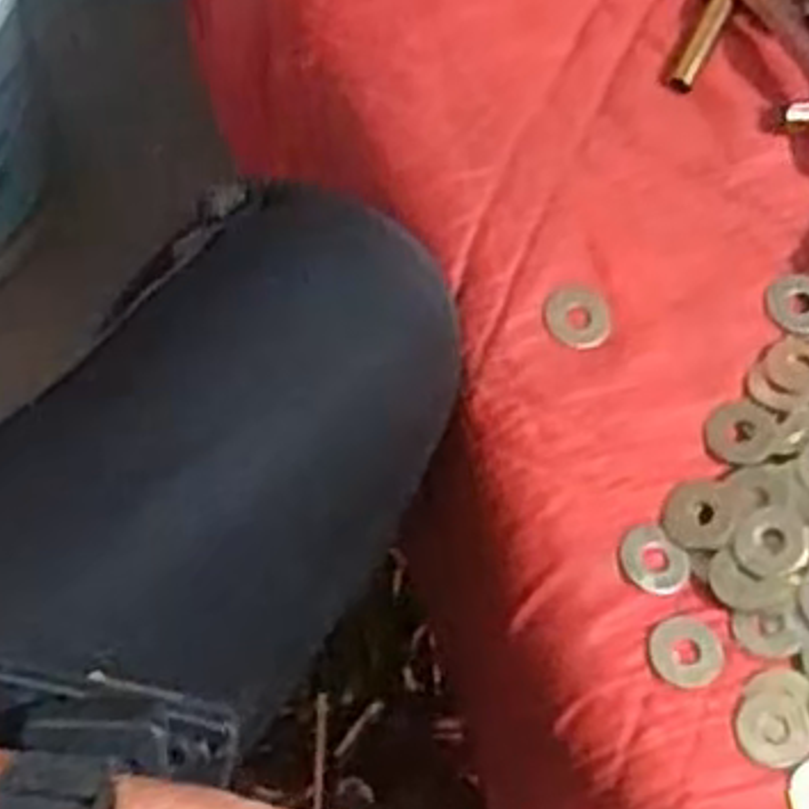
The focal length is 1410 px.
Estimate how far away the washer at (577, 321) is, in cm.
45.5
